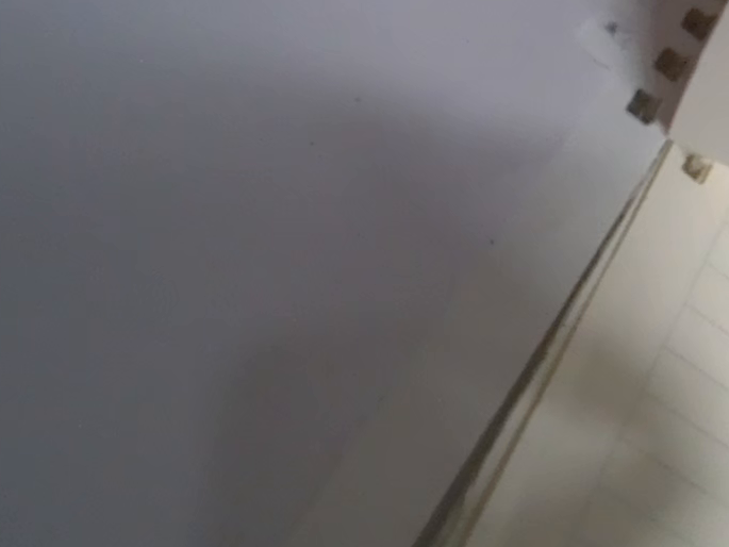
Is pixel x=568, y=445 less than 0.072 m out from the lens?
no
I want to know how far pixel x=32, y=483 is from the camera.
~0.119 m
